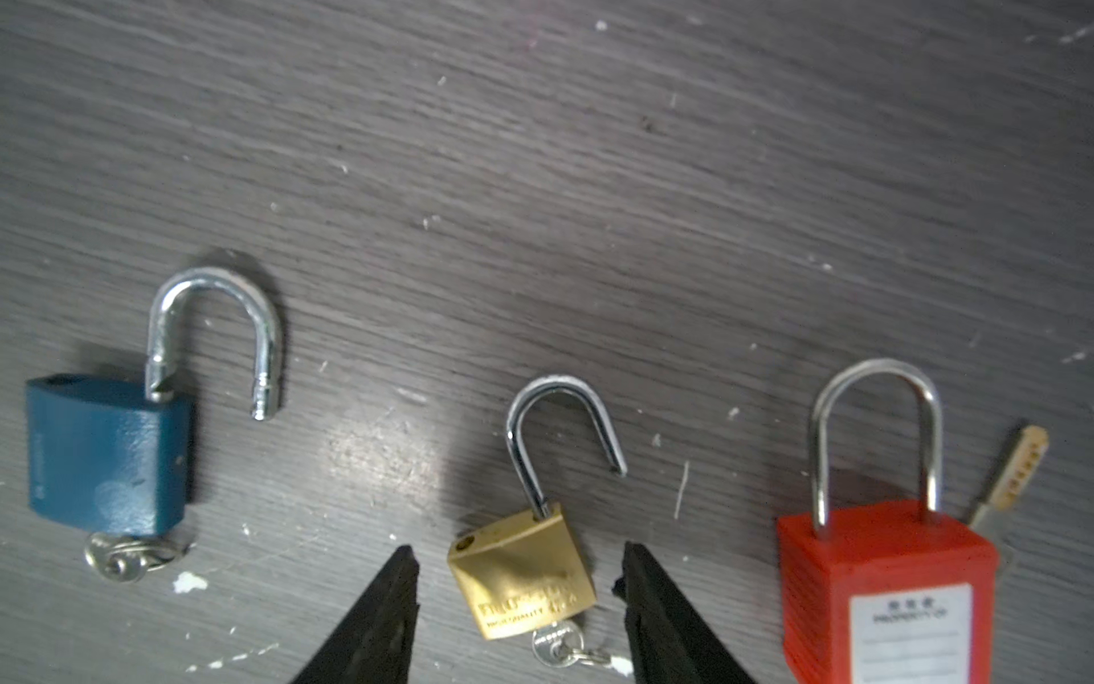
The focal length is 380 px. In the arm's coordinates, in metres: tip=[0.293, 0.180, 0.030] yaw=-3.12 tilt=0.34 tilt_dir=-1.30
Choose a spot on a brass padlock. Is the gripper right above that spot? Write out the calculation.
Brass padlock: pixel (525, 571)
Going straight down, the gripper lands at: (520, 545)
Error right in the image ≈ 0.001 m
Error up in the image ≈ -0.007 m
Image right, in the arm's axes = (cos(yaw), sin(yaw)) = (cos(-3.12), sin(-3.12)) = (-1.000, -0.022)
Image up, in the arm's axes = (-sin(yaw), cos(yaw)) = (0.022, -1.000)
Move = error right * image right + error up * image up = 0.001 * (-1.000, -0.022) + (-0.007) * (0.022, -1.000) = (-0.001, 0.007) m
New position = tip + move = (0.293, 0.180) + (-0.001, 0.007) = (0.292, 0.187) m
Distance to move = sqrt((-0.001)^2 + 0.007^2) = 0.007 m
Lined up (within 0.02 m)? 0.007 < 0.02, so yes
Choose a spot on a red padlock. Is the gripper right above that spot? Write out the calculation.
Red padlock: pixel (882, 583)
Going straight down, the gripper lands at: (520, 545)
Error right in the image ≈ 0.086 m
Error up in the image ≈ -0.001 m
Image right, in the arm's axes = (cos(yaw), sin(yaw)) = (cos(-3.12), sin(-3.12)) = (-1.000, -0.022)
Image up, in the arm's axes = (-sin(yaw), cos(yaw)) = (0.022, -1.000)
Move = error right * image right + error up * image up = 0.086 * (-1.000, -0.022) + (-0.001) * (0.022, -1.000) = (-0.086, -0.001) m
New position = tip + move = (0.293, 0.180) + (-0.086, -0.001) = (0.207, 0.179) m
Distance to move = sqrt((-0.086)^2 + (-0.001)^2) = 0.086 m
Lined up (within 0.02 m)? 0.086 >= 0.02, so no
